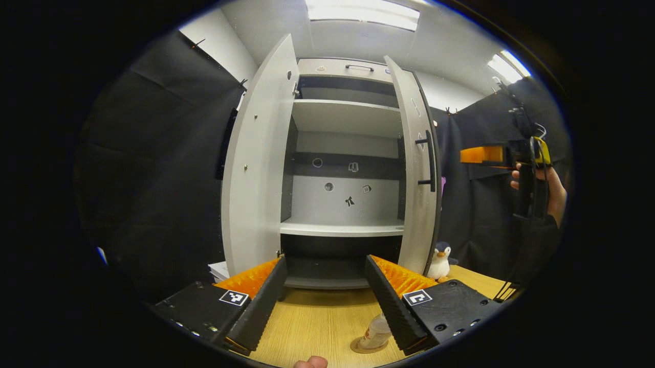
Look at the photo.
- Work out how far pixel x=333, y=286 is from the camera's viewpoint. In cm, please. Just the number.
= 40.7
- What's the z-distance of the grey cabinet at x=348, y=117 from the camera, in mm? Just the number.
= 533
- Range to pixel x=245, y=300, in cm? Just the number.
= 6.0
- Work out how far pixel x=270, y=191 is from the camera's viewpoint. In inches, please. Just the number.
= 12.6
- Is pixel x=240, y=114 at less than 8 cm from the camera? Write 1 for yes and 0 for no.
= 0
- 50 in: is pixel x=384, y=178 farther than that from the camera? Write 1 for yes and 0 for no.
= 0
